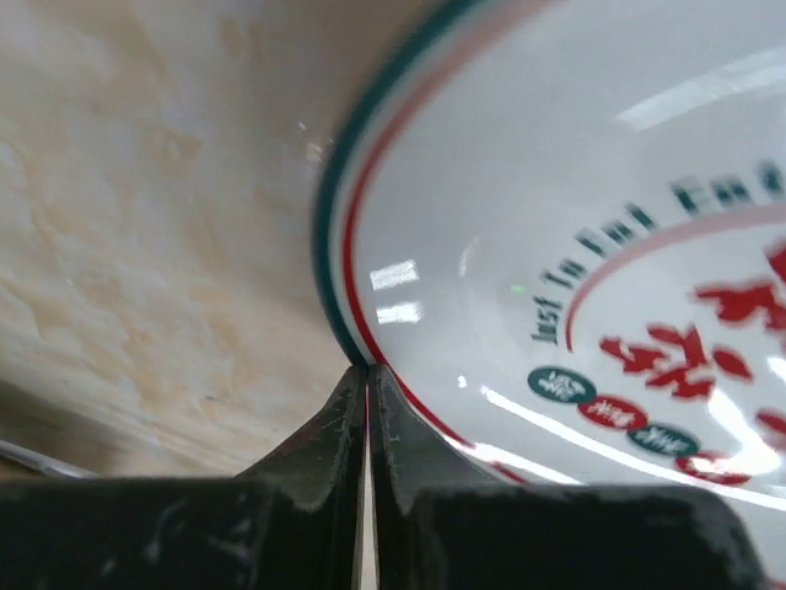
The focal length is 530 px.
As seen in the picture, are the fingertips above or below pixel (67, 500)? above
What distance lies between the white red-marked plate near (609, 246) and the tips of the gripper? 72 mm
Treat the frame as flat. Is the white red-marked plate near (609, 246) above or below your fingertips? above
